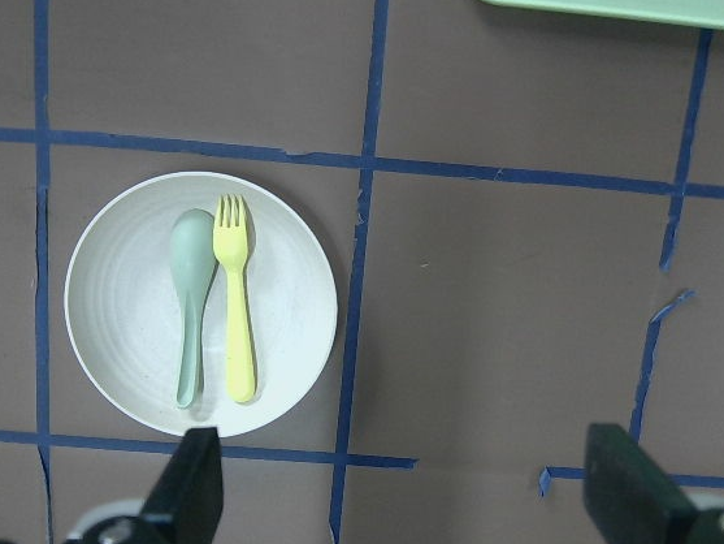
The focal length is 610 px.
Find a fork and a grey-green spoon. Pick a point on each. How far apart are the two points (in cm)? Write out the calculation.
Fork: at (230, 219), depth ~ 43.7 cm
Grey-green spoon: at (193, 251), depth ~ 44.0 cm
Difference across the image ~ 3.6 cm
Depth difference = 44.0 - 43.7 = 0.3 cm
Straight-line distance = sqrt(difference across the image**2 + depth difference**2) = sqrt(3.6**2 + 0.3**2) = 3.6 cm
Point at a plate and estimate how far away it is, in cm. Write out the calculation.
Location: (120, 297)
Opposite edges: (64, 303), (336, 303)
Span in pixels = 336 - 64 = 272 px
True span ~ 19.5 cm
Depth = focal length * true span / span in pixels = 610 * 19.5 / 272 = 43.7 cm
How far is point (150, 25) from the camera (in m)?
0.425
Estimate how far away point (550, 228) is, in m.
0.460
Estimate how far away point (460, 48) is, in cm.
43.3
